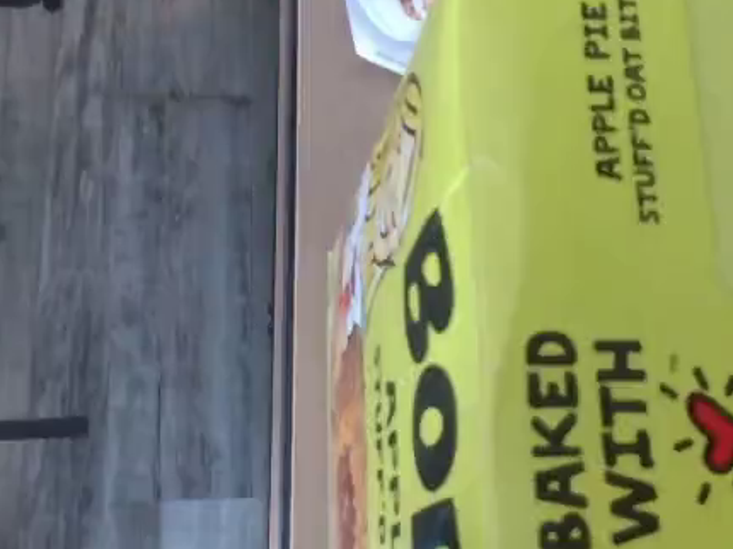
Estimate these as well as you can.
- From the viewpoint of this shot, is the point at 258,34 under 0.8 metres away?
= no
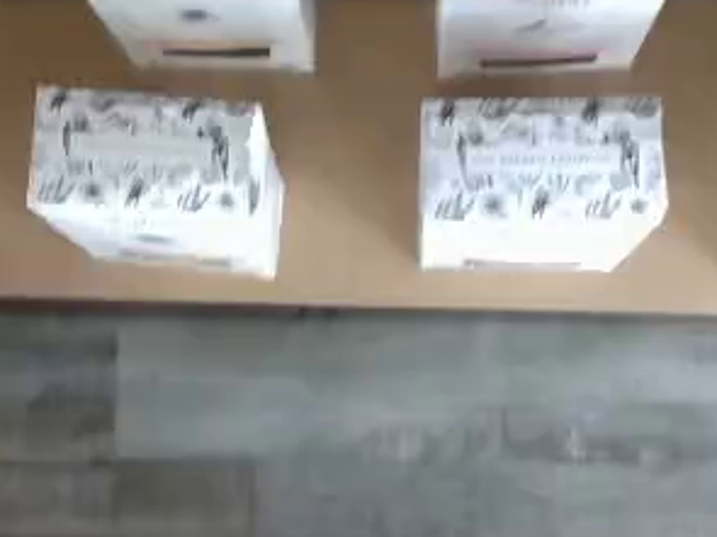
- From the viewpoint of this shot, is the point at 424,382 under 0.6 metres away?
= no
